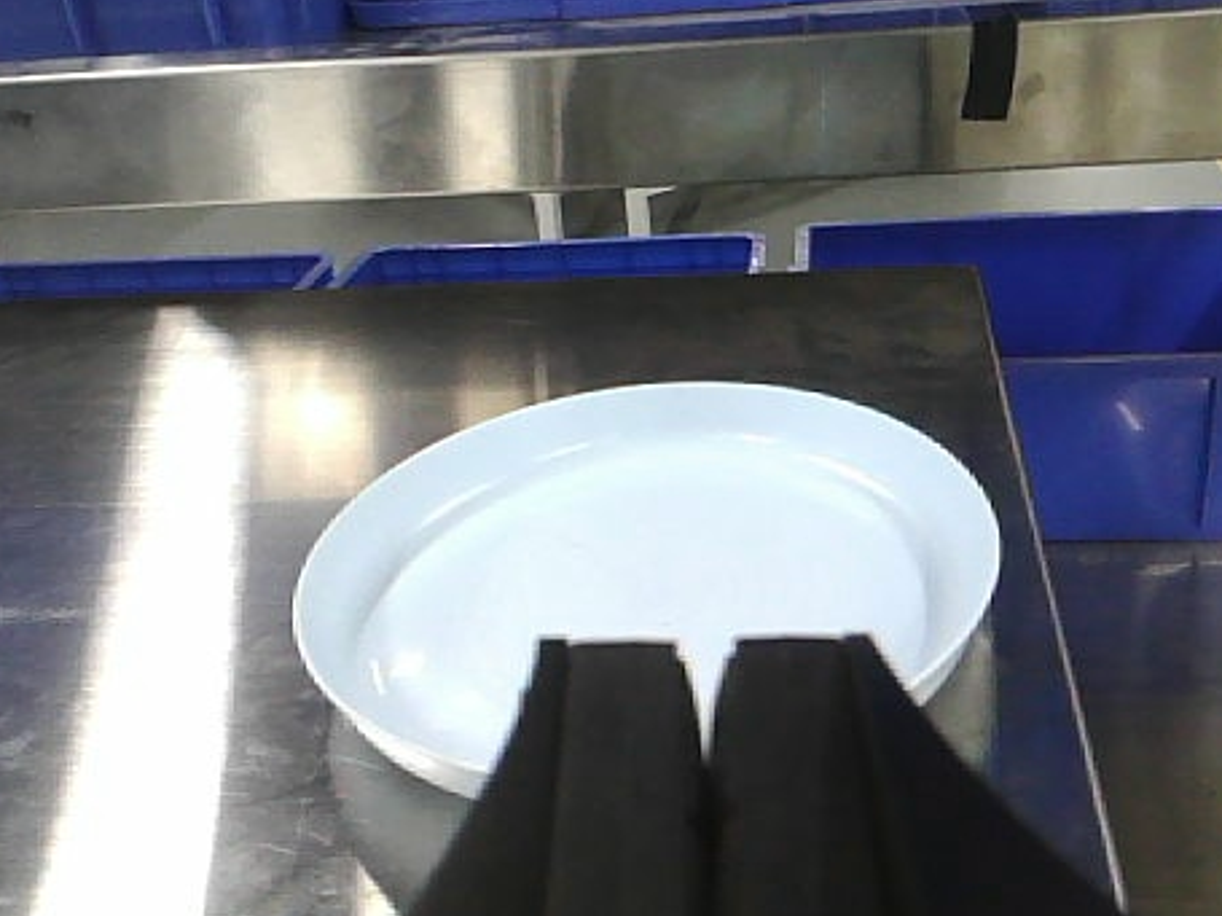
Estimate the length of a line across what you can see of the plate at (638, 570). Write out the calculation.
Physical size ≈ 18.3 cm
Edges: (297, 641), (985, 498)
Size in pixels = sqrt((985 - 297)^2 + (641 - 498)^2) = 703 px
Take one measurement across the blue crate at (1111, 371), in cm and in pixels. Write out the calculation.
Physical size ≈ 29.5 cm
Edges: (1108, 213), (1116, 538)
Size in pixels = sqrt((1116 - 1108)^2 + (538 - 213)^2) = 325 px
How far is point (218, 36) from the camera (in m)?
0.617
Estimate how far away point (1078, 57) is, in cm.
52.0
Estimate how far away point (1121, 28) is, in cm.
51.4
